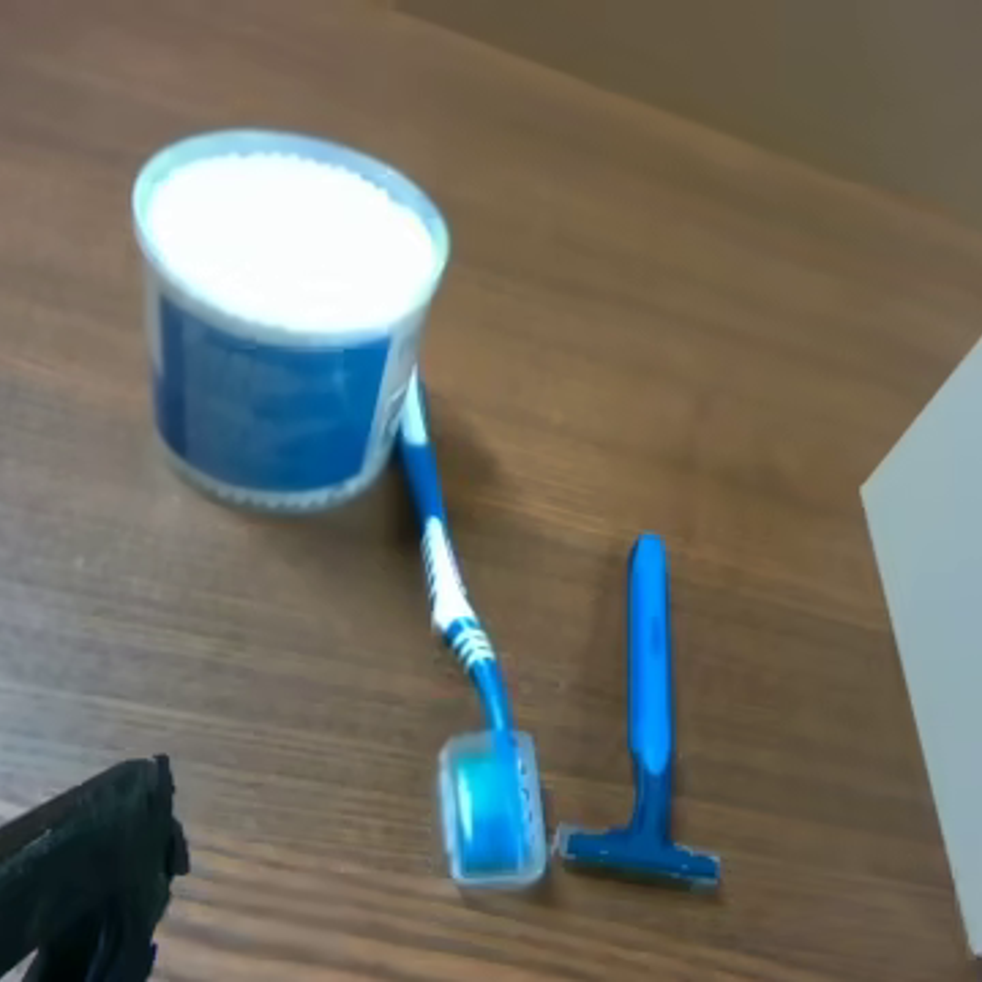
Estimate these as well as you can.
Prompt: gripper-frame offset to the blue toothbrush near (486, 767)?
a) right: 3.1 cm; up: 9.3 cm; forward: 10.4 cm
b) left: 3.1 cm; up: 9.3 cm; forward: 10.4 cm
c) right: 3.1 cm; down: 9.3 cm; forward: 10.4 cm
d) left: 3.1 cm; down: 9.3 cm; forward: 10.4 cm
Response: d)

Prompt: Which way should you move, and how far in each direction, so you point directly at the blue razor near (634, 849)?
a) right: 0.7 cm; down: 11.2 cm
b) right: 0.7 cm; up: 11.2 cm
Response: a)

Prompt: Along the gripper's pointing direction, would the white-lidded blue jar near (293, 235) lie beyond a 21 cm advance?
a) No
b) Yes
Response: a)

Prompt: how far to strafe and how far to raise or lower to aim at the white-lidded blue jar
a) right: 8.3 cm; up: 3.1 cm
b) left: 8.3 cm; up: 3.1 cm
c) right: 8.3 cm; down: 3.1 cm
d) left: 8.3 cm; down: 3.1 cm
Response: b)

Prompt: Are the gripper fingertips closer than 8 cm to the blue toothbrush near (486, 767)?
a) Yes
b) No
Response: b)

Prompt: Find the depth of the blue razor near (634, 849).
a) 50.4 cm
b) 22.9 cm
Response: b)

